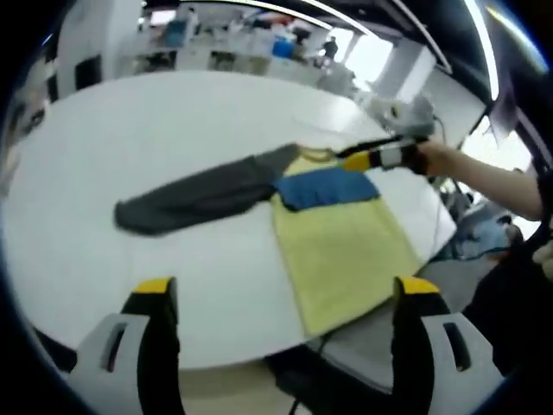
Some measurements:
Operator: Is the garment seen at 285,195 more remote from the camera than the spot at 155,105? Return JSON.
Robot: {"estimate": false}
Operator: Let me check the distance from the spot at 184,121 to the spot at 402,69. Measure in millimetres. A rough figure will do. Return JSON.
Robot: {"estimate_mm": 4848}
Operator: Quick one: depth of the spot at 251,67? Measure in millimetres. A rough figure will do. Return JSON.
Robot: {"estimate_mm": 2670}
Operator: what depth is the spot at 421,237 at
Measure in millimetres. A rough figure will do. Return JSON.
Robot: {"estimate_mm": 461}
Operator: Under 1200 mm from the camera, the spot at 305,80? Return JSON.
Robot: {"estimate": false}
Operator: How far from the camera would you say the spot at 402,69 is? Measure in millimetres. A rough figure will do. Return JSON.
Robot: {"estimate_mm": 2768}
